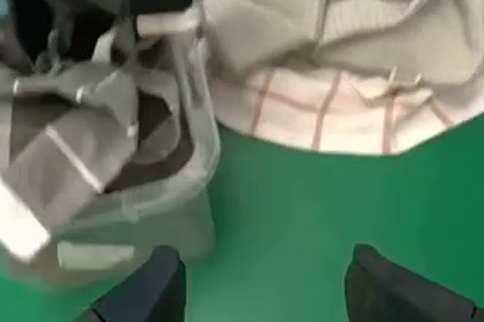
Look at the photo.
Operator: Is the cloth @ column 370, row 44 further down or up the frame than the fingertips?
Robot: up
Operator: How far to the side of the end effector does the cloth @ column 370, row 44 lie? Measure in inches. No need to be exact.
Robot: 5 in right
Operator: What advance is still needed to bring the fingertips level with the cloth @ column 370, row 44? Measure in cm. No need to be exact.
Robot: 32 cm
